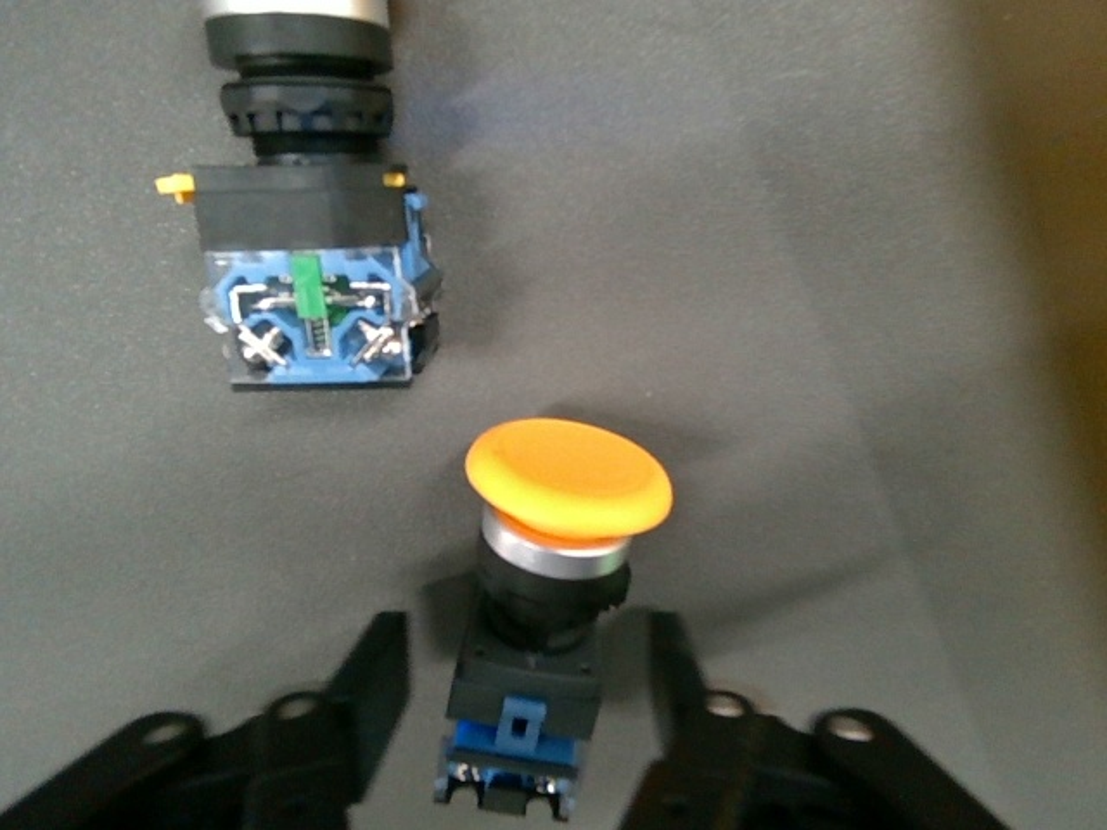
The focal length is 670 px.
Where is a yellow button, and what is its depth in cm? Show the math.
Position in the image: (571, 479)
Edges: (467, 455), (670, 506)
Span in the image = sqrt((670 - 467)^2 + (506 - 455)^2) = 209 px
Physical span: about 3.9 cm
Depth = focal length * physical span / span in the image = 670 * 3.9 / 209 = 12.5 cm
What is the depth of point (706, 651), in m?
0.168
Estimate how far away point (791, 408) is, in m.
0.151
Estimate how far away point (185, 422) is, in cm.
14.9
